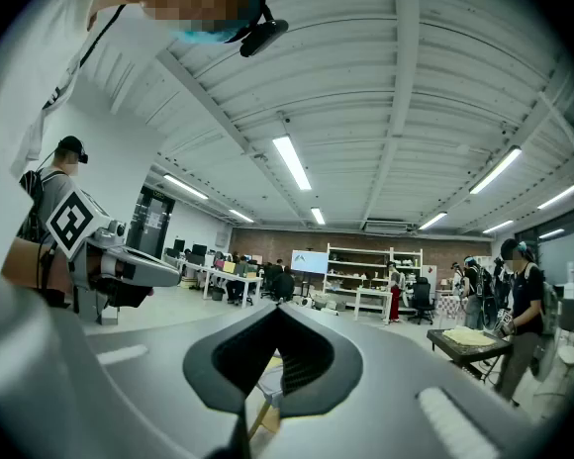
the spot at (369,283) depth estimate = 417 centimeters
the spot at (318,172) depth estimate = 268 centimeters
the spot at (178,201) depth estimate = 434 centimeters
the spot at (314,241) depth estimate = 513 centimeters
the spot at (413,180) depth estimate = 228 centimeters
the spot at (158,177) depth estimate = 314 centimeters
